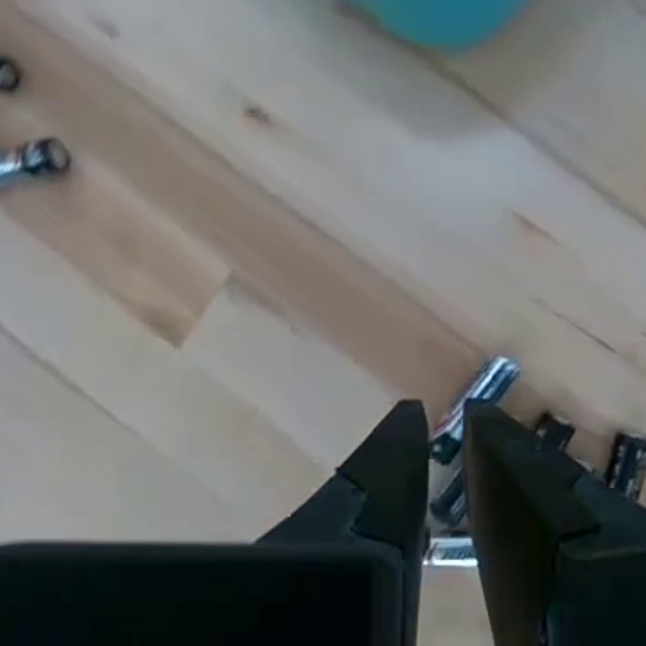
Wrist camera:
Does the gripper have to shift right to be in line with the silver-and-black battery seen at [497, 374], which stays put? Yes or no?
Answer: yes
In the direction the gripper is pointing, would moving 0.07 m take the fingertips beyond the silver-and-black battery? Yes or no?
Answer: no
